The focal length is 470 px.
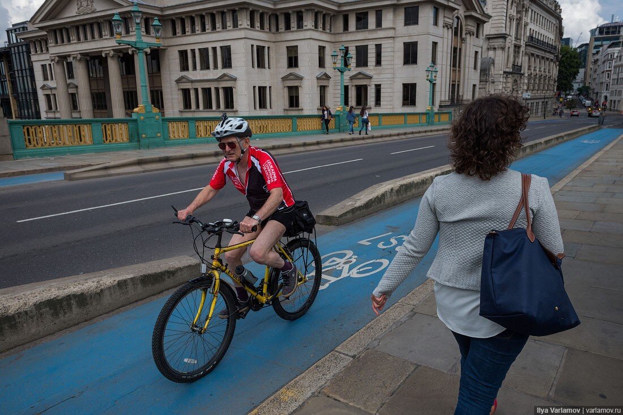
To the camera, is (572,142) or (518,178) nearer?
(518,178)

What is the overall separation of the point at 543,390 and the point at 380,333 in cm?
134

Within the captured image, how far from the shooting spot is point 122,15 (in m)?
50.9

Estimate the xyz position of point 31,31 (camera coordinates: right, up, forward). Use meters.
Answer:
(-38.77, 24.40, 64.75)

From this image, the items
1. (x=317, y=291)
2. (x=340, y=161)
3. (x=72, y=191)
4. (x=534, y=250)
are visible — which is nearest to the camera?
(x=534, y=250)

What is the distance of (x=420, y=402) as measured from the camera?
3.07 meters

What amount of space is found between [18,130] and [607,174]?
19.7 m

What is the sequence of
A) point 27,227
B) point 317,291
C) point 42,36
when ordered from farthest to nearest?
point 42,36, point 27,227, point 317,291

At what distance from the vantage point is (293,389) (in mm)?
3324

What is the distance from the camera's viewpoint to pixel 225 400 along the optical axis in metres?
3.36

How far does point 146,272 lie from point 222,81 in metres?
46.3

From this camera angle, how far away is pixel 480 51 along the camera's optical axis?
62.0m

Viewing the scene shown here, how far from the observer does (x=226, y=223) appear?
359 cm

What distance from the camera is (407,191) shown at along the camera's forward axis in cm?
1033

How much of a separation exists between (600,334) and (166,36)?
55887mm

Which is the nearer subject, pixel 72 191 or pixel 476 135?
pixel 476 135

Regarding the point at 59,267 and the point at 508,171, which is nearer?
the point at 508,171

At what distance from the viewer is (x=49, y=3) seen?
55312mm

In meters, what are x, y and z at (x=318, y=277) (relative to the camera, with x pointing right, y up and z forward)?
(0.07, -0.73, 4.90)

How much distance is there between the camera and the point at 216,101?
5025 cm

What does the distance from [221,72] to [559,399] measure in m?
49.4

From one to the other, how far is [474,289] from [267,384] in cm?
195

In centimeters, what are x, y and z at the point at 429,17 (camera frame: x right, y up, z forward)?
(1193, 1923, 4738)
